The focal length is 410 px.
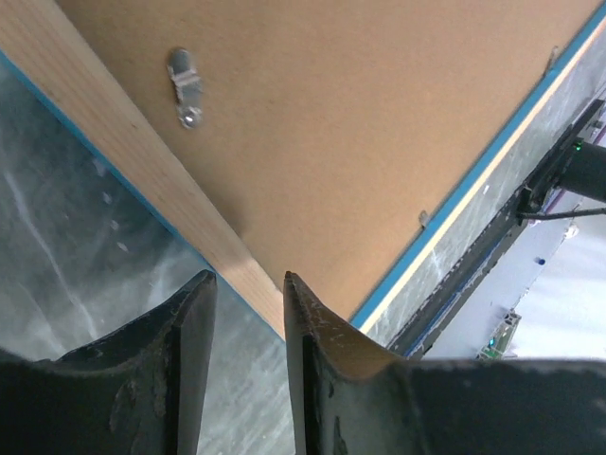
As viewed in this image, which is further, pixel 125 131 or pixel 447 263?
pixel 447 263

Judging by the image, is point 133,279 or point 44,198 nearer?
point 44,198

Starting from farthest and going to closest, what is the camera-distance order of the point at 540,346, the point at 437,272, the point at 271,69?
1. the point at 540,346
2. the point at 437,272
3. the point at 271,69

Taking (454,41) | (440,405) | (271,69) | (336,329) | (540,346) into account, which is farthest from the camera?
(540,346)

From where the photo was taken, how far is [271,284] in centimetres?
19.0

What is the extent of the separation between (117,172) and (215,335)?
4.02 inches

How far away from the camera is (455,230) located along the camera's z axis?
0.39 metres

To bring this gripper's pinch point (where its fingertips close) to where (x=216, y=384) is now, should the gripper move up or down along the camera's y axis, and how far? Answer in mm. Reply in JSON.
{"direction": "down", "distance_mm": 66}

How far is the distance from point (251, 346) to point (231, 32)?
160 mm

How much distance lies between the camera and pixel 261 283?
18.4 cm

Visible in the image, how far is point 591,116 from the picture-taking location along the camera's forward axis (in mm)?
561

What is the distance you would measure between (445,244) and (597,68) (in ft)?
1.02

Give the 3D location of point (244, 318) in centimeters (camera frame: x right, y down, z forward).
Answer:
(-3.0, 4.7, 20.7)

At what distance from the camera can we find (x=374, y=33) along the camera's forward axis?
0.571ft

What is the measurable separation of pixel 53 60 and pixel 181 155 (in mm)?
48

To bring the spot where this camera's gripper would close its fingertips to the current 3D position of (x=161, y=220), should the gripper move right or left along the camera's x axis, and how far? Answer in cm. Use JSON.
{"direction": "left", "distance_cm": 2.7}

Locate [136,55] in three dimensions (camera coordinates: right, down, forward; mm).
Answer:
(-45, -47, 107)

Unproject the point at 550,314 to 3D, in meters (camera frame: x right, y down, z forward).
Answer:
(0.585, 0.206, 1.021)

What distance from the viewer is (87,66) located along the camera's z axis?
0.09m

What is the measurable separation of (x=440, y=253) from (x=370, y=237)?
167mm

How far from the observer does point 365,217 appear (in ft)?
0.77

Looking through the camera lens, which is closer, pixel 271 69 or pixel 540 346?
pixel 271 69

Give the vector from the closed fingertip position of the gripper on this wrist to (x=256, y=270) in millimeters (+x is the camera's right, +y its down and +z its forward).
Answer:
(0, 0, 28)

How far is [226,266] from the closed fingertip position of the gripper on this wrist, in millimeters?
18

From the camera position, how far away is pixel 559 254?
3.288 feet

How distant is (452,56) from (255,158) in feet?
0.46

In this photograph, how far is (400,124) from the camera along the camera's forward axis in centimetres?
22.0
